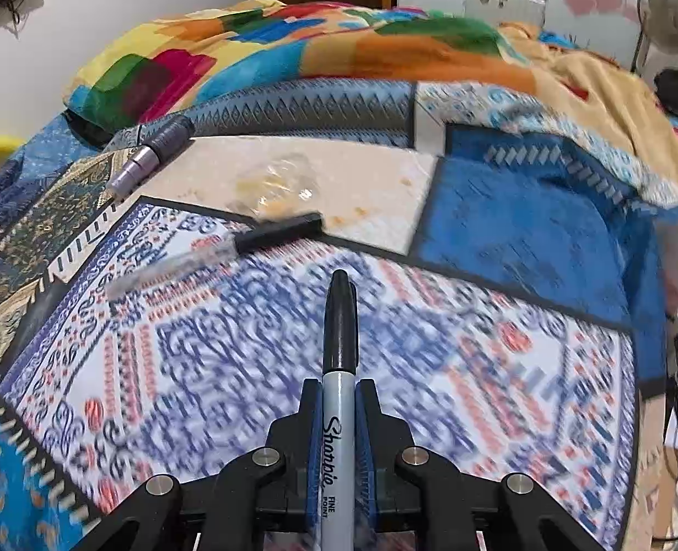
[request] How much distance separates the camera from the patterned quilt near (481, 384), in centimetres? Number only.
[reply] 12.2
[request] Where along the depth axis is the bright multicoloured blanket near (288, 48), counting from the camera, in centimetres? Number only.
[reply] 30.7
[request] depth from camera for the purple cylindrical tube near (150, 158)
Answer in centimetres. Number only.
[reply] 22.2
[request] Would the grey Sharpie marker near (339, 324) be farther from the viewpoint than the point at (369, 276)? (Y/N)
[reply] N
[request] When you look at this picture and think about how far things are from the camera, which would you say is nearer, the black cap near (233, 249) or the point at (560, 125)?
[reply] black cap near (233, 249)
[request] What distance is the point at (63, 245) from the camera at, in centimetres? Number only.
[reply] 19.8
